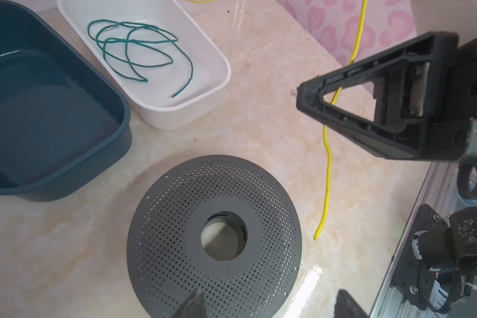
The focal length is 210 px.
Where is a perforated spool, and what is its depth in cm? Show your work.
Position in the image: (246, 285)
Edges: (133, 216), (295, 277)
Apparent size = √((295 - 133)² + (277 - 216)²) = 173 px
Real size ≈ 19.5 cm
Depth = focal length × real size / apparent size = 210 × 19.5 / 173 = 23.7 cm
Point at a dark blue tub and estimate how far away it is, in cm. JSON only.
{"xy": [55, 133], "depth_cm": 28.7}
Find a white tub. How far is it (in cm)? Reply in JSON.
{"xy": [165, 113], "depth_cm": 28.9}
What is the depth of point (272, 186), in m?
0.289
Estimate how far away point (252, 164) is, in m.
0.292
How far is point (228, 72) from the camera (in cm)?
34.0
